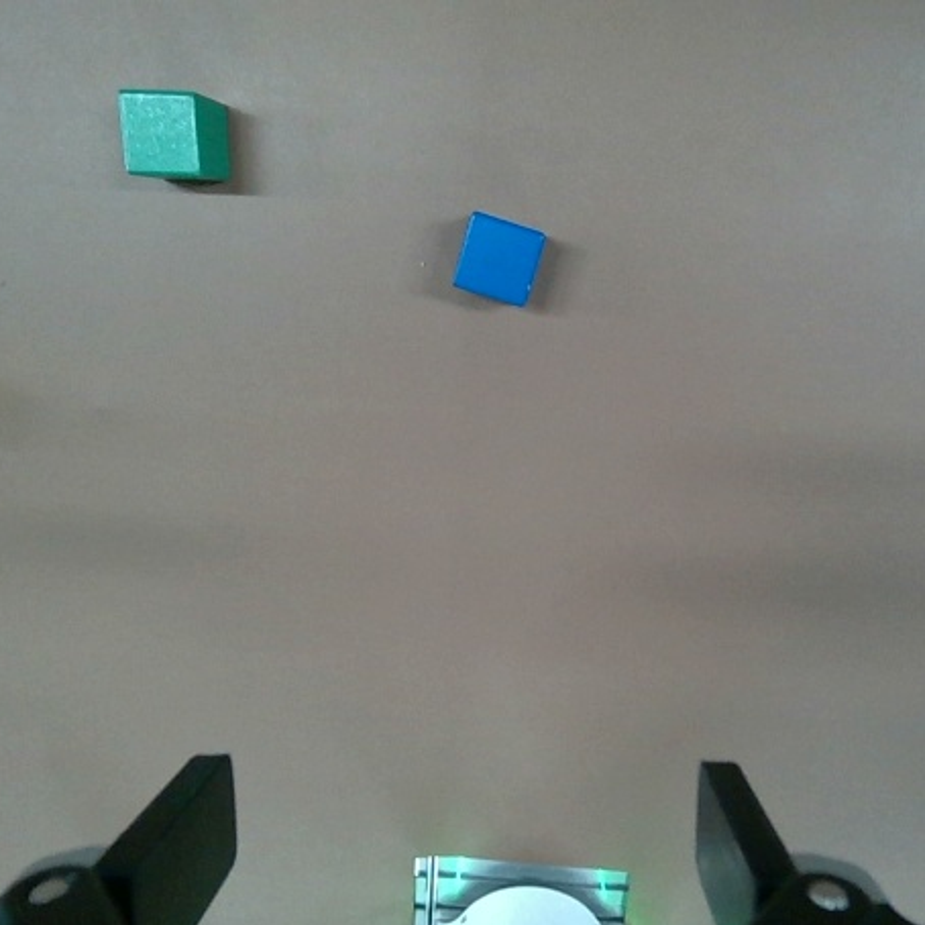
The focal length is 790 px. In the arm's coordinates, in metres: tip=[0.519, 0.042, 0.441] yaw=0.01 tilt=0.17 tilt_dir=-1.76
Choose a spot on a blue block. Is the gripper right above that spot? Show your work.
Blue block: at (502, 249)
Where the gripper would land: (525, 408)
Error right in the picture ≈ -0.013 m
Error up in the picture ≈ 0.112 m
Picture right, in the arm's axes = (cos(yaw), sin(yaw)) = (cos(0.01), sin(0.01)) = (1.000, 0.010)
Picture up, in the arm's axes = (-sin(yaw), cos(yaw)) = (-0.010, 1.000)
Move = error right × picture right + error up × picture up = -0.013 × (1.000, 0.010) + 0.112 × (-0.010, 1.000) = (-0.014, 0.112) m
Target = tip + move = (0.519, 0.042) + (-0.014, 0.112) = (0.505, 0.154) m
Length of the move = √((-0.014)² + 0.112²) = 0.113 m
Lined up (within 0.02 m)? 0.113 ≥ 0.02, so no
